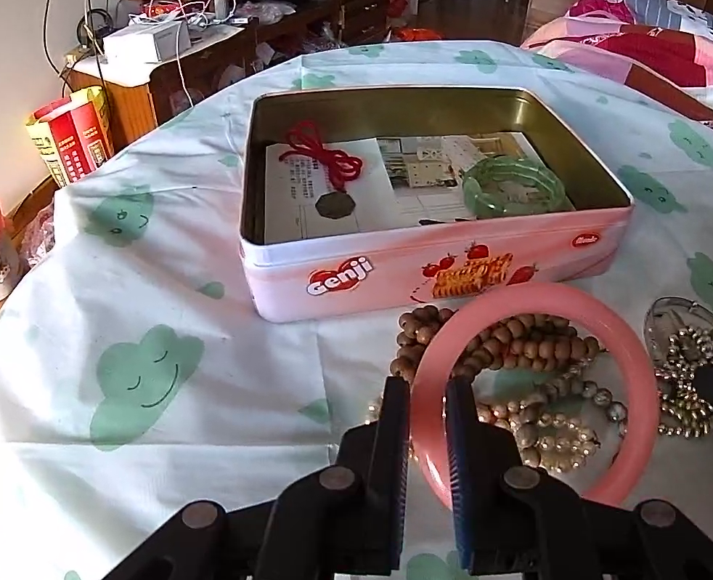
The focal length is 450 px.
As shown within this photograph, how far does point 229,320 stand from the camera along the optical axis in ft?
0.661

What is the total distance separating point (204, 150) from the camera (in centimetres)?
29.2

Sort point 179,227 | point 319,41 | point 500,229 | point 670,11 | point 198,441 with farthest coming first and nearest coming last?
point 319,41 → point 670,11 → point 179,227 → point 500,229 → point 198,441

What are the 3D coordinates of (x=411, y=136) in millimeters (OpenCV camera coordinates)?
(38, -112, 311)

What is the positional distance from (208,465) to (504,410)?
11.4 centimetres

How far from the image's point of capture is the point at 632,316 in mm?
204

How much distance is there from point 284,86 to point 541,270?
274mm

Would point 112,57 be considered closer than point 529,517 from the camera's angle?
No

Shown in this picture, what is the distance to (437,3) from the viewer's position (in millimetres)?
2946

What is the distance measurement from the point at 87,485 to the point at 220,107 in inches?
11.75

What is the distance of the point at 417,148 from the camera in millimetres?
303

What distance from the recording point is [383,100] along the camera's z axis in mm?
284

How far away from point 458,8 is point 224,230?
3.518m

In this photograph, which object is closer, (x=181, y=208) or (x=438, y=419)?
(x=438, y=419)

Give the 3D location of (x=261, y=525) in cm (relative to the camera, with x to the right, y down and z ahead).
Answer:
(-1.9, 4.3, 7.3)

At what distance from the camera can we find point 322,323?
206mm

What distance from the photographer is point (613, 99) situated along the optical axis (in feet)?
1.185

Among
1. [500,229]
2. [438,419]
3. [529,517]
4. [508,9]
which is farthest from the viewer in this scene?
[508,9]

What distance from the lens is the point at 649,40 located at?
671mm

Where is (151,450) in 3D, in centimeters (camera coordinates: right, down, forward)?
(-7.9, 6.0, 14.8)

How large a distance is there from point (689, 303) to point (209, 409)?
25.3 centimetres

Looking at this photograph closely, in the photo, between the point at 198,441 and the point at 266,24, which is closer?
the point at 198,441

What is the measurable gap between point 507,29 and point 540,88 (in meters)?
2.908
